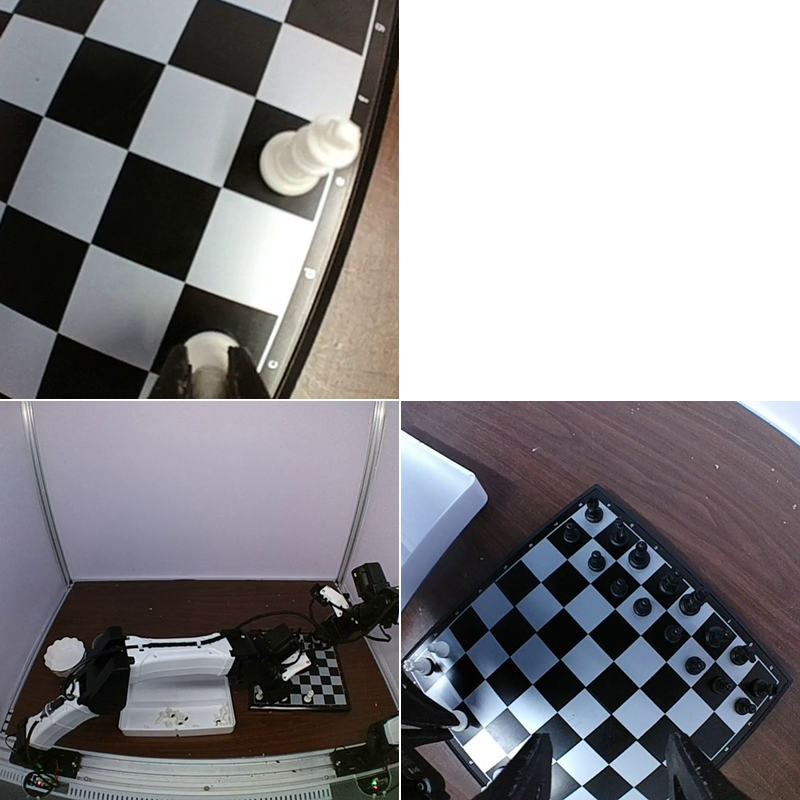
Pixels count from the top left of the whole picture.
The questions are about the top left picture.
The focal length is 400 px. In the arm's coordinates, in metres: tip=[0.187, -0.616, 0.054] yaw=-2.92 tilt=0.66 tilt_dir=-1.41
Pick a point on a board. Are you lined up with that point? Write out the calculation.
Board: pixel (113, 100)
Spot straight below the gripper: (208, 355)
Error right in the image ~ -0.031 m
Error up in the image ~ 0.077 m
Image right, in the arm's axes = (cos(yaw), sin(yaw)) = (cos(-2.92), sin(-2.92)) = (-0.976, -0.220)
Image up, in the arm's axes = (-sin(yaw), cos(yaw)) = (0.220, -0.976)
Move = error right * image right + error up * image up = -0.031 * (-0.976, -0.220) + 0.077 * (0.220, -0.976) = (0.047, -0.068) m
Goal = tip + move = (0.187, -0.616) + (0.047, -0.068) = (0.234, -0.684) m
Distance to move = sqrt(0.047**2 + (-0.068)**2) = 0.083 m
Lined up (within 0.02 m)? 0.083 >= 0.02, so no
